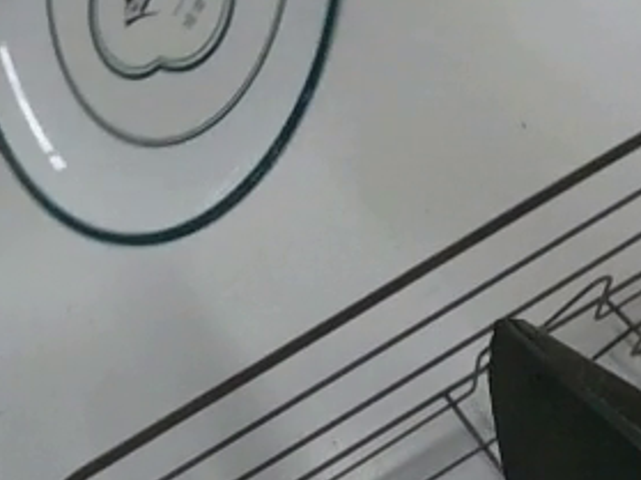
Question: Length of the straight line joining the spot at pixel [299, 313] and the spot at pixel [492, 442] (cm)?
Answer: 15.6 centimeters

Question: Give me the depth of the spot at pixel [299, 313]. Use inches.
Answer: 23.8 inches

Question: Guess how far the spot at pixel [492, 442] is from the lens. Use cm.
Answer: 51.5 centimeters

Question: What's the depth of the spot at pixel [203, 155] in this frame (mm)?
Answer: 273 millimeters

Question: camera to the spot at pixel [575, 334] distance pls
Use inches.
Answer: 21.5 inches

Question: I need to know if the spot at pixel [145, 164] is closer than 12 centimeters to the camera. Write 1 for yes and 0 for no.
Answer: 0

